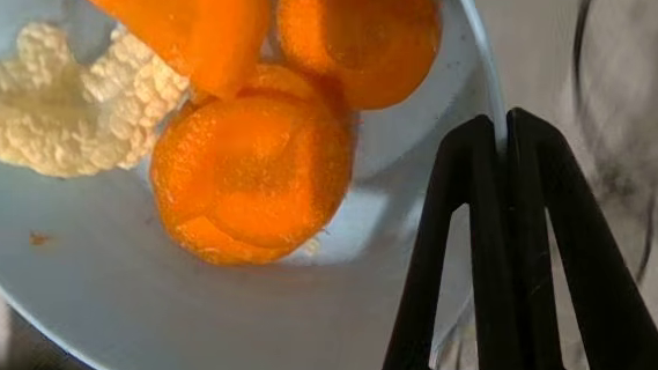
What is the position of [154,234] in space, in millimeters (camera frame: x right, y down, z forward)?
(-38, 11, 175)

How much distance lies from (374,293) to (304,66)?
5.0 centimetres

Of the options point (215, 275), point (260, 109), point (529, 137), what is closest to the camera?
point (529, 137)

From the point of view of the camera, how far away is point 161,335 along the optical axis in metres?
0.16

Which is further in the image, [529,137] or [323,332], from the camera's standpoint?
[323,332]

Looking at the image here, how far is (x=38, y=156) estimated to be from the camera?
0.15m

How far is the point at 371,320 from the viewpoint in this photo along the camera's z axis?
15.3 cm

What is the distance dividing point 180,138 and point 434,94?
0.166 ft

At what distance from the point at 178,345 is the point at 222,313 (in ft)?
0.04

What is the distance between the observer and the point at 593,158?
26.34 inches

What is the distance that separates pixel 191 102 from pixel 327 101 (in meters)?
0.03

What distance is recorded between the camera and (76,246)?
0.539ft

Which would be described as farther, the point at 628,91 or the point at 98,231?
the point at 628,91

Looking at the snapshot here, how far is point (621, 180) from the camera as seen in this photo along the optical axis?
2.210 feet

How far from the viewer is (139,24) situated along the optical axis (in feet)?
0.48

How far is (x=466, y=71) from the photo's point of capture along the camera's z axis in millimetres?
146

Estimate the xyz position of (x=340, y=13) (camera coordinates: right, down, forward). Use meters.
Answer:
(0.003, -0.032, 0.139)

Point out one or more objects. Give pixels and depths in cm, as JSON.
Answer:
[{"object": "dish", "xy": [44, 257], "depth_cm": 16.0}]
